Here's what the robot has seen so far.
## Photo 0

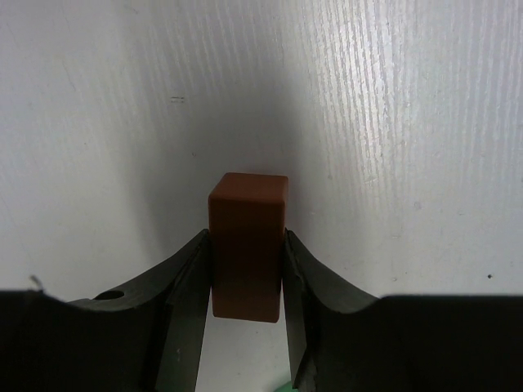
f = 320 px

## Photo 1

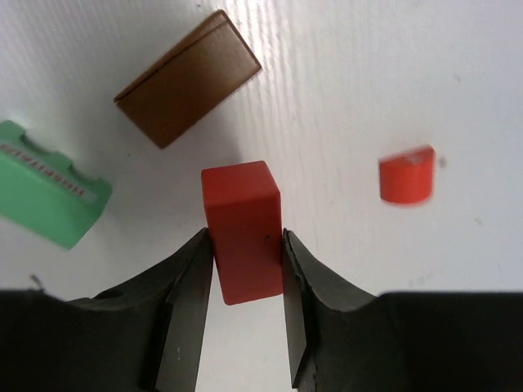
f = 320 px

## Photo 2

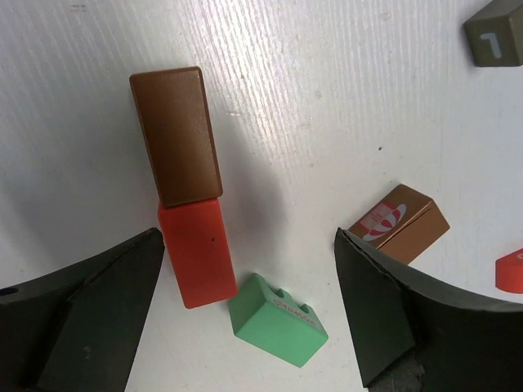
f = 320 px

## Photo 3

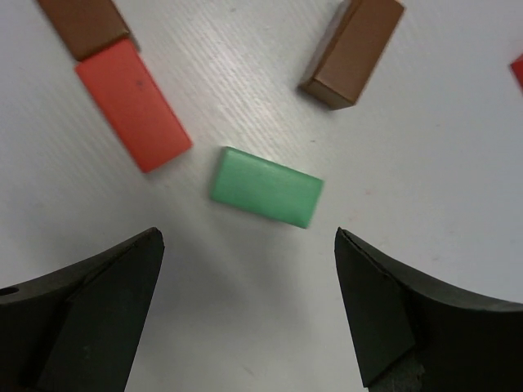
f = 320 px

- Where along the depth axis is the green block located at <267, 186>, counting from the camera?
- 174 millimeters
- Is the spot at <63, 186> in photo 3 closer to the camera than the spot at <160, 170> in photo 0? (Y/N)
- N
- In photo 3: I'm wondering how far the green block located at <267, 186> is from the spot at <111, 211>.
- 94 millimeters
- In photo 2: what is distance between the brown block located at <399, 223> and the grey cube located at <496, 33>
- 115 millimeters
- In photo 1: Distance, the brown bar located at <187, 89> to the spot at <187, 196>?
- 74 millimeters
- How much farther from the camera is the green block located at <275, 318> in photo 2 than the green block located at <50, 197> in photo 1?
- 43 millimeters
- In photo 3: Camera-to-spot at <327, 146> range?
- 207 millimeters
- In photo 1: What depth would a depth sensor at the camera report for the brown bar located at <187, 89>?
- 137 millimeters
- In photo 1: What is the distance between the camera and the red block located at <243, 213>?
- 125 millimeters
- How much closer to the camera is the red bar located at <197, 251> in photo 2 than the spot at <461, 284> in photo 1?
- 127 millimeters
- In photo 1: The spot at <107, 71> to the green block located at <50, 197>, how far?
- 66 millimeters
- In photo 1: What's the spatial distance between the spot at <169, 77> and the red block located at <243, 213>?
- 65 millimeters
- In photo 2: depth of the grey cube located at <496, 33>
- 170 millimeters
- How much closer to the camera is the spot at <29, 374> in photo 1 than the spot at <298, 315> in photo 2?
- 168 millimeters
